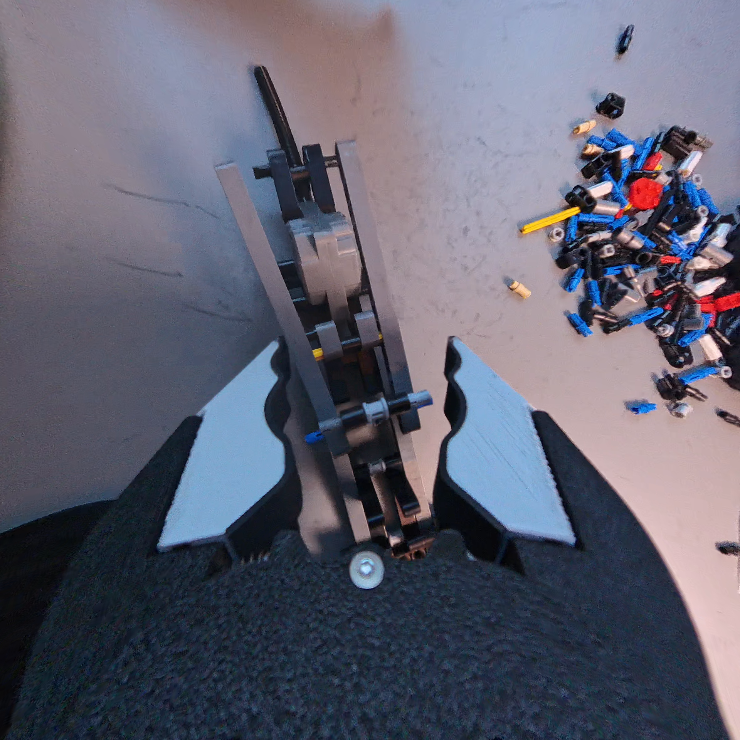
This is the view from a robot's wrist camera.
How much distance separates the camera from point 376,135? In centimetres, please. ~17.7 cm.
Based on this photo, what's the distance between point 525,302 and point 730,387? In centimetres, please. ~15.3 cm.
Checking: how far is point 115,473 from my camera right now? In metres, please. ~0.150 m.
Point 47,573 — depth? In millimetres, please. ~128 mm.
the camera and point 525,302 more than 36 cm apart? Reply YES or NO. NO.
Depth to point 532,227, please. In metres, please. ~0.184 m.
